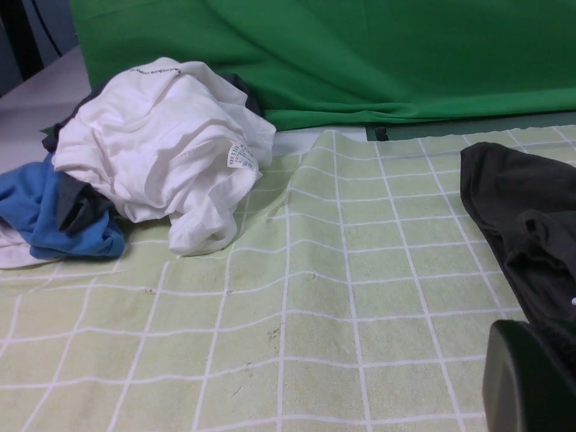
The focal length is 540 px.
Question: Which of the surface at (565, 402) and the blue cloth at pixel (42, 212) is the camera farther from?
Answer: the blue cloth at pixel (42, 212)

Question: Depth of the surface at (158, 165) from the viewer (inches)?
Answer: approximately 17.8 in

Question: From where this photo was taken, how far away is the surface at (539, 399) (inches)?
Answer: approximately 3.3 in

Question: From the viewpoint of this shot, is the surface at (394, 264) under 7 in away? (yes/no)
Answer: no

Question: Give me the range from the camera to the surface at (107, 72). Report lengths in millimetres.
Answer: approximately 662 mm

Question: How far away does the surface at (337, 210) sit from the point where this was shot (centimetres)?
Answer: approximately 47.0 cm

